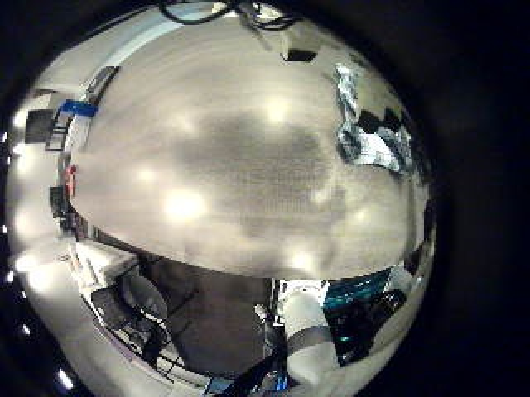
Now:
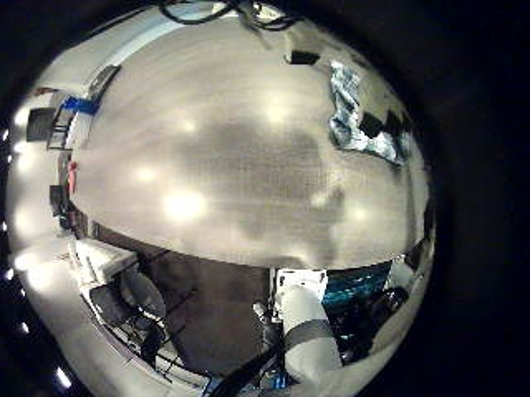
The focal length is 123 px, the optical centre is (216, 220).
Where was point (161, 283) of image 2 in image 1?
[162, 285]
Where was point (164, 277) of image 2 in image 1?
[165, 278]
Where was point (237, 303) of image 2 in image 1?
[238, 304]
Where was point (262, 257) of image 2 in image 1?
[263, 267]
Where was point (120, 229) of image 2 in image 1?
[119, 235]
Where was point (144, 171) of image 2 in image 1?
[145, 176]
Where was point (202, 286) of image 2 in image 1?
[204, 288]
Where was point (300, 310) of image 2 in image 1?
[301, 316]
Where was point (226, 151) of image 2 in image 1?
[227, 158]
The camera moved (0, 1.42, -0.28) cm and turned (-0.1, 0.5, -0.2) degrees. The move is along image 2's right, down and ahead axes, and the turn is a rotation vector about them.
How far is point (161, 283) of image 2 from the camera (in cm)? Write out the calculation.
In image 1: (162, 285)
Lens distortion: too large to triangulate
Estimated depth ~ 139.7 cm
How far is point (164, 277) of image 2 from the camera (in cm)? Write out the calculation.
In image 1: (165, 278)
Lens distortion: too large to triangulate
Estimated depth ~ 134.9 cm
